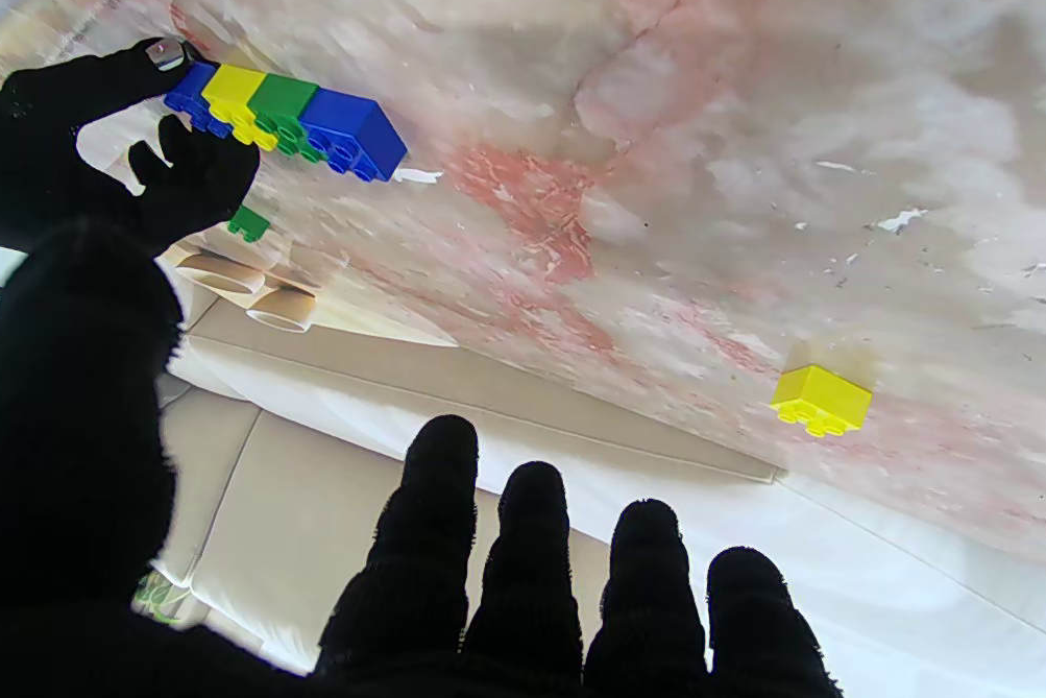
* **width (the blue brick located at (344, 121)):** 4.3 centimetres
